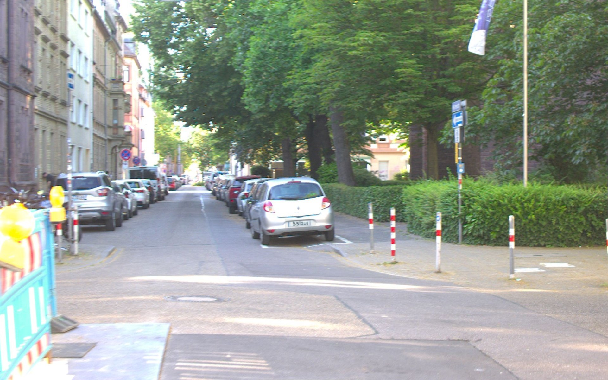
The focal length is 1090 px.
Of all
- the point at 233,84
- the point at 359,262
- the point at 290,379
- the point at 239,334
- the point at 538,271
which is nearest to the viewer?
the point at 290,379

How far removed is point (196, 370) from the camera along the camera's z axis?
8.17 meters

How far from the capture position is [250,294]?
13.1 metres

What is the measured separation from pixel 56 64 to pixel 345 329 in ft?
135

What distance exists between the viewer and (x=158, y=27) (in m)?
62.0

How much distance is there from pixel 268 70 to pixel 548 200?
18235 millimetres

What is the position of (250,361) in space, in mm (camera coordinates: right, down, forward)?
(-401, 1361, 8501)

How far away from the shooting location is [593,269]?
17660 millimetres

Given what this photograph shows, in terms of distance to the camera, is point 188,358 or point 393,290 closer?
point 188,358

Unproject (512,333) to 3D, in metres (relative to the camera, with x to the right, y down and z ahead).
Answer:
(2.02, 1.41, 10.46)

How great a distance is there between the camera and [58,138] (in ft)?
163

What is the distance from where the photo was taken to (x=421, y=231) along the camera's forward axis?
86.1 feet

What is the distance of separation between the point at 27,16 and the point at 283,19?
961 centimetres

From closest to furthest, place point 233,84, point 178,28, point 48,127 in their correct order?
point 48,127 < point 233,84 < point 178,28

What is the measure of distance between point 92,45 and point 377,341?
55793mm

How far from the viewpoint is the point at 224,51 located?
51.2 metres

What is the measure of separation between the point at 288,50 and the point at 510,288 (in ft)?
82.3

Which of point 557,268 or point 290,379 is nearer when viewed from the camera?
point 290,379

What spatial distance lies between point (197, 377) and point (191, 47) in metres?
46.4

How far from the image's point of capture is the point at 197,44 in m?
52.0

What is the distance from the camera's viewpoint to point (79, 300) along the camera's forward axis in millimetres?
12386

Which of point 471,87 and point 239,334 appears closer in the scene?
point 239,334

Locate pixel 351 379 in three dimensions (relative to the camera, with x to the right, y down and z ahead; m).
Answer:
(0.37, 1.41, 7.96)
